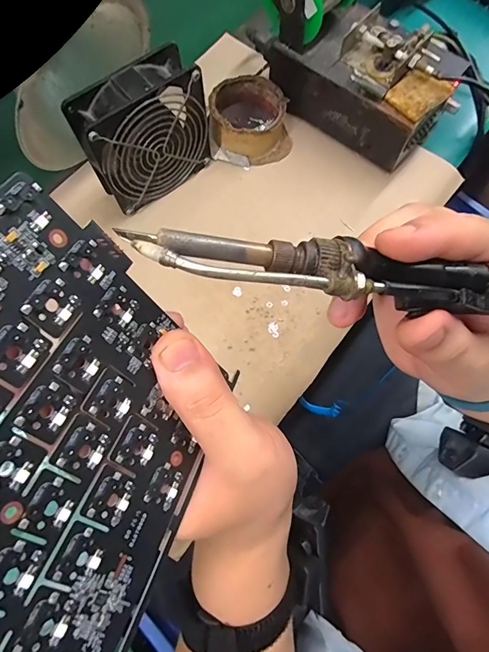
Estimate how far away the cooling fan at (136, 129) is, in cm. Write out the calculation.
Edges: (79, 143), (202, 74)
Actual size: about 13.9 cm
Size in the image = sqrt((202 - 79)^2 + (143 - 74)^2) = 141 px
Focal length: about 380 px
Distance from the camera = focal length * actual size / size in the image = 380 * 13.9 / 141 = 37.5 cm
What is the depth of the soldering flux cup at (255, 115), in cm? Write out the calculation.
Edges: (249, 74), (249, 167)
Actual size: about 10.6 cm
Size in the image = 167 - 74 = 93 px
Distance from the camera = focal length * actual size / size in the image = 380 * 10.6 / 93 = 43.3 cm
